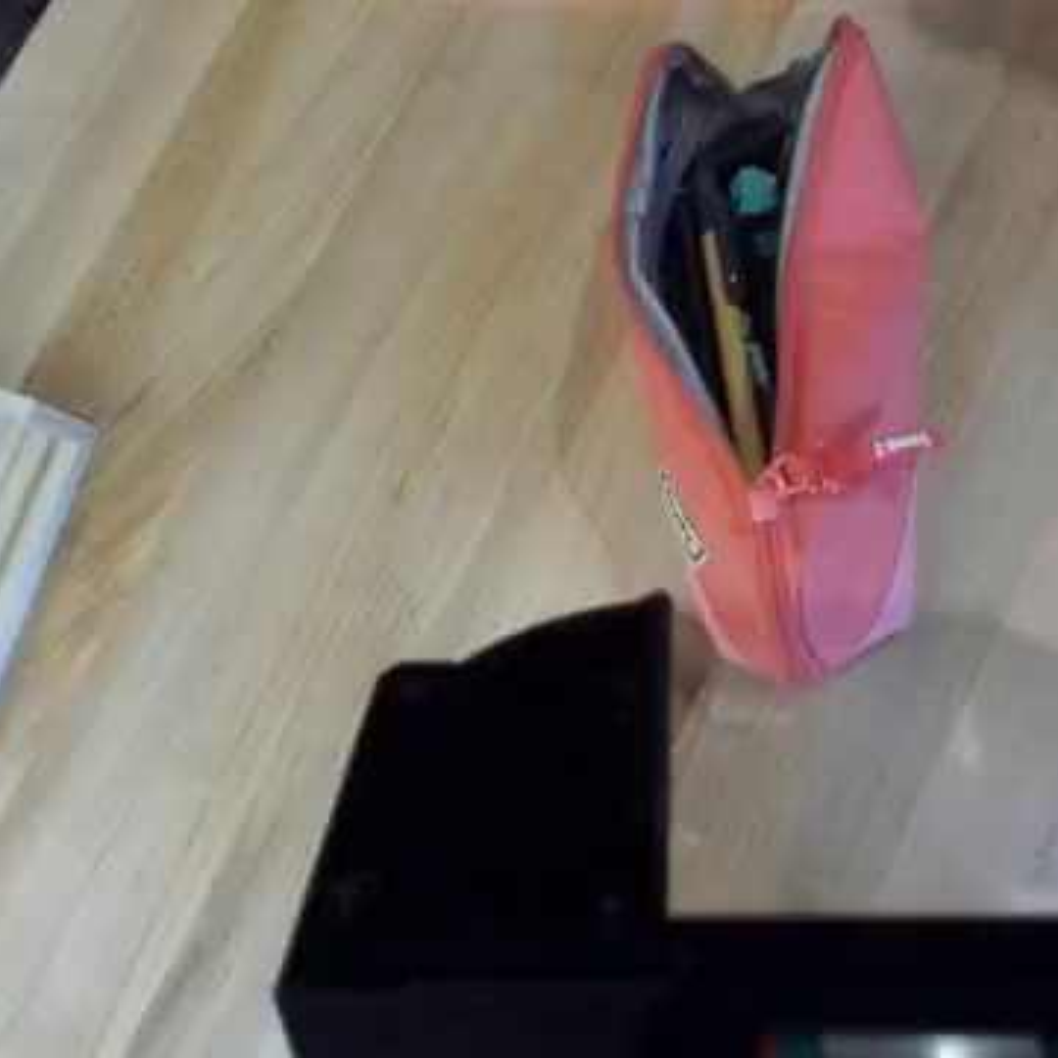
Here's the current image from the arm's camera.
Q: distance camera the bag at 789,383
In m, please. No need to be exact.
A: Maybe 0.34 m.
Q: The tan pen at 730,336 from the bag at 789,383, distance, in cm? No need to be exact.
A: Best guess: 6 cm.
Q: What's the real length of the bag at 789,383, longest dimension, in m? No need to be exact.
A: Somewhere around 0.22 m.
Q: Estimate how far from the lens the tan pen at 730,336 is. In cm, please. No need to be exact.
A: The camera is 39 cm from the tan pen at 730,336.
